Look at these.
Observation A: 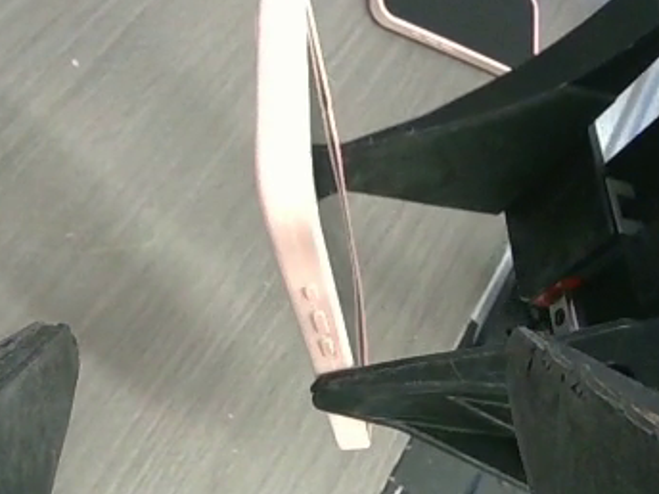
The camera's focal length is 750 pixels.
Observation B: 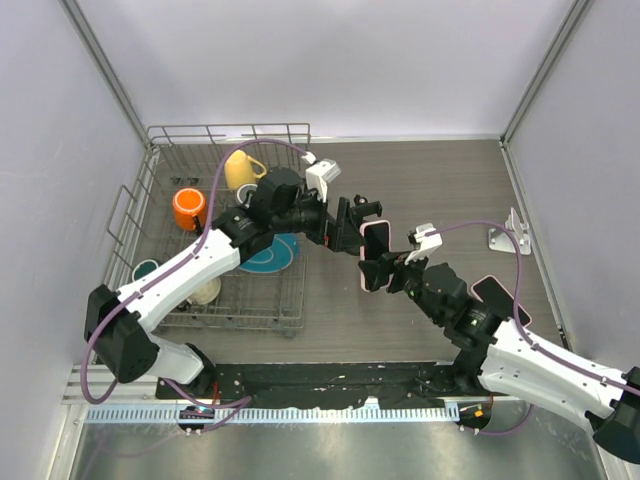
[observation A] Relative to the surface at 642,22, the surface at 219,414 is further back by 188 millimeters.
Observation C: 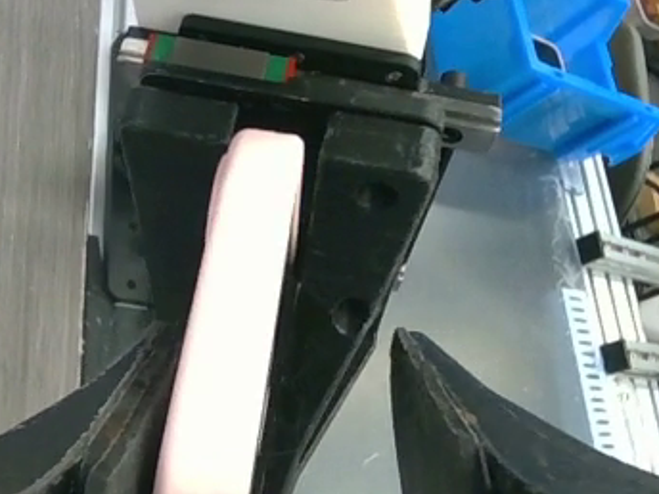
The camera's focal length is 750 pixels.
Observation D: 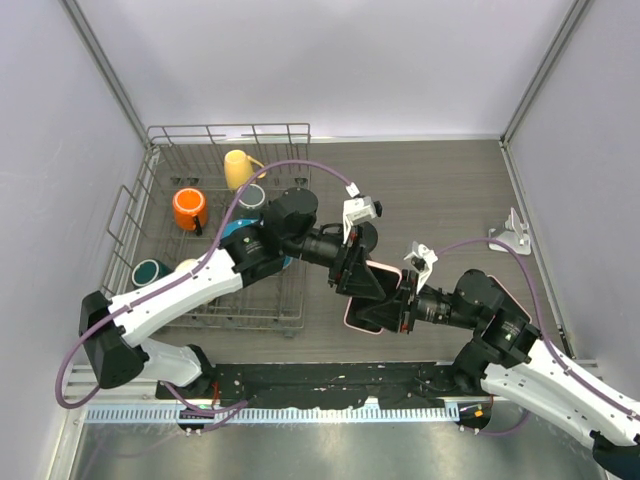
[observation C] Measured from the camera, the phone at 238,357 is 107 millimeters away.
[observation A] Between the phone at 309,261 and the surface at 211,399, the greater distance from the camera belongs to the surface at 211,399.
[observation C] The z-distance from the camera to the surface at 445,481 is 97 millimeters.
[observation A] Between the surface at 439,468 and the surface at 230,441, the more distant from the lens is the surface at 439,468.
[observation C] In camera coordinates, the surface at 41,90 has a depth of 479 millimeters.
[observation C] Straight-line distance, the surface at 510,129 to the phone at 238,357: 670 millimeters.
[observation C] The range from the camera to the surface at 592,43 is 832 millimeters.
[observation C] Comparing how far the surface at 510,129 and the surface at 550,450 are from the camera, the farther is the surface at 510,129.
